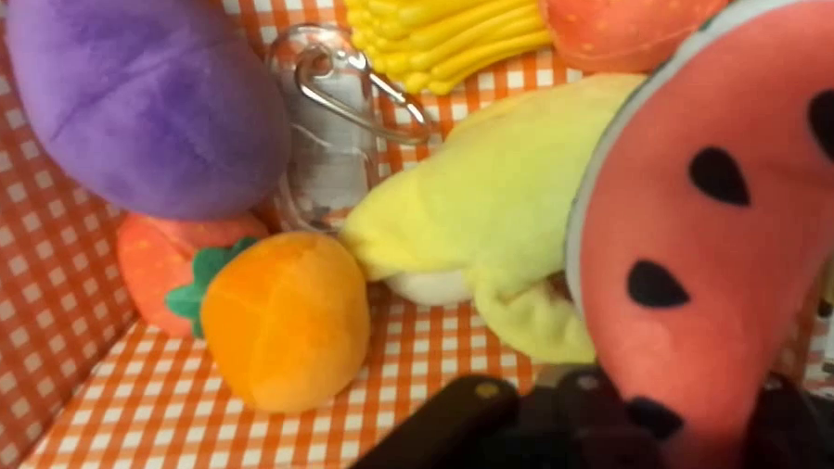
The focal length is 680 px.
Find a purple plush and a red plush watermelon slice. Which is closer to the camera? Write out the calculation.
Purple plush: pixel (145, 84), depth ≈ 18.3 cm
Red plush watermelon slice: pixel (748, 175), depth ≈ 11.4 cm
Depths: 11.4 < 18.3
Closer to the camera: red plush watermelon slice
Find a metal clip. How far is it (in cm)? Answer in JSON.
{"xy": [343, 112], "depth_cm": 23.7}
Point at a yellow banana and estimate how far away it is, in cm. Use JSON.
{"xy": [487, 175], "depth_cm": 21.2}
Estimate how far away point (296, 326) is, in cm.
21.1
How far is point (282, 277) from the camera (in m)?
0.21
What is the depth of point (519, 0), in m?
0.21
